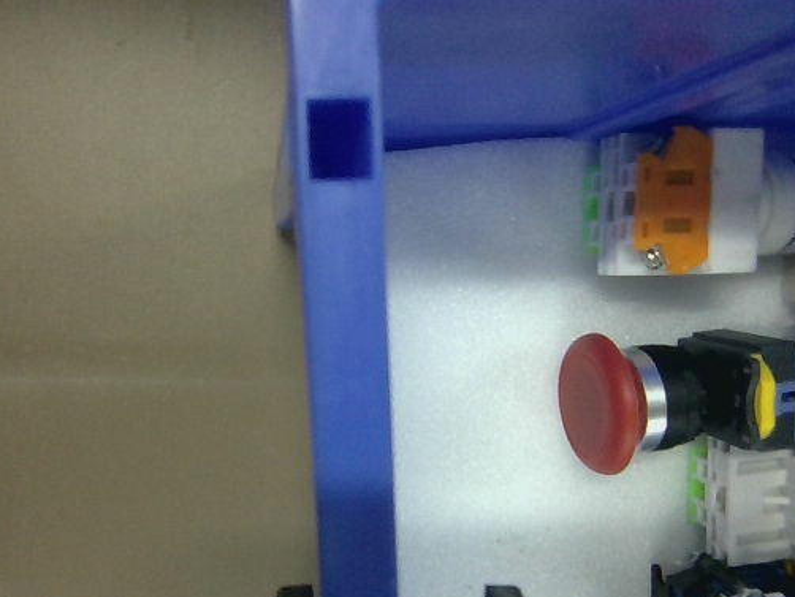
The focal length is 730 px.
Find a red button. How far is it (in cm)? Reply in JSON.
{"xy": [601, 391], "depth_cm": 21.7}
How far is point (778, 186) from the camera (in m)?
0.22
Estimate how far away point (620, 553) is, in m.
0.25
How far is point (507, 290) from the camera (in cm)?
23.7
